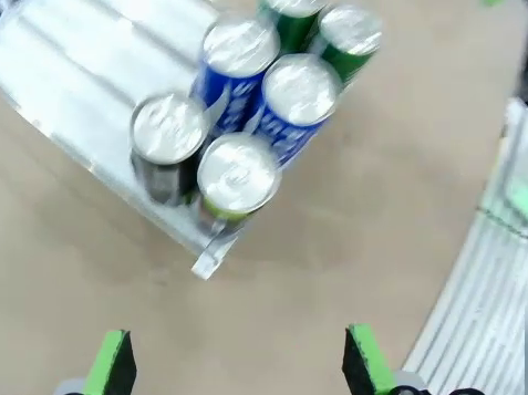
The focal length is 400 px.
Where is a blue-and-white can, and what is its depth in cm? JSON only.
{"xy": [298, 100], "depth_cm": 25.5}
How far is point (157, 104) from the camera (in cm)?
25.7
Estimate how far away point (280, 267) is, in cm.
37.7
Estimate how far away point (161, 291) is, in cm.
35.3
